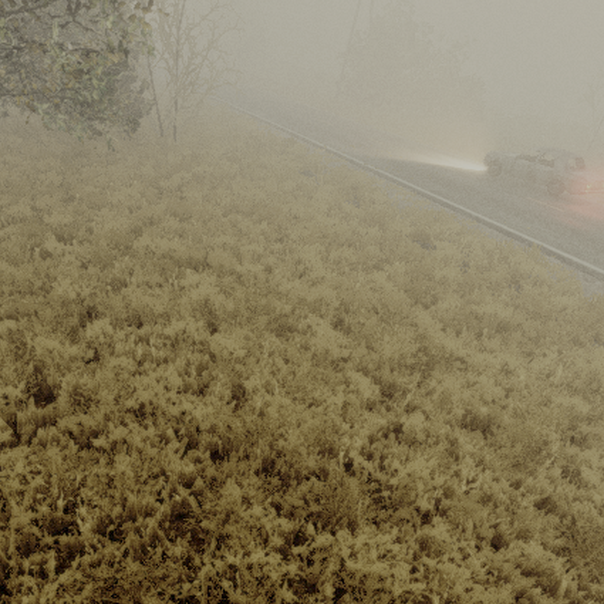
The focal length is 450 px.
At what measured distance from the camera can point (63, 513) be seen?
3758 mm

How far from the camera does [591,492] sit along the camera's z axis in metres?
5.21

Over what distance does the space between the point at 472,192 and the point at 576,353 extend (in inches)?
417

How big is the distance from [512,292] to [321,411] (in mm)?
6288

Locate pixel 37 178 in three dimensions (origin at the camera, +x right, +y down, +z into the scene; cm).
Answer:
(-734, -341, 1222)

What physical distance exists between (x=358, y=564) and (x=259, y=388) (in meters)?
2.71

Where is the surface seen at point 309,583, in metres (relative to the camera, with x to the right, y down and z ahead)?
(0.07, 2.60, 3.98)

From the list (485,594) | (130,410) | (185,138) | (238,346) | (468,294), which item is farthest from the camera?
(185,138)

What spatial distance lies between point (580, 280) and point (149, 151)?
13014 mm

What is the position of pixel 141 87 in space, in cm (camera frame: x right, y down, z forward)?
(-575, -752, 1642)

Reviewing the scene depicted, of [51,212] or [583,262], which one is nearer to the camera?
[51,212]

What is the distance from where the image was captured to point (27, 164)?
12.9 m

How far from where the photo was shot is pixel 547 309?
904 centimetres

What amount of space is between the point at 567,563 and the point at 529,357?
380cm

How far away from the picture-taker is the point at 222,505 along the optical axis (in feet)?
12.9

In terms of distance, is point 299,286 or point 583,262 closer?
point 299,286

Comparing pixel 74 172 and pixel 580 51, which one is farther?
pixel 580 51

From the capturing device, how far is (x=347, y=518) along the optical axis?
4400 millimetres

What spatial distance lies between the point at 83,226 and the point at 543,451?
891 cm

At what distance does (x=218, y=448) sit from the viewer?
5173 millimetres

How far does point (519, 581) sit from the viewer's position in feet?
14.0

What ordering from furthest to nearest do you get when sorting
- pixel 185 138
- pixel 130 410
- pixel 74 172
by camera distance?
pixel 185 138 → pixel 74 172 → pixel 130 410
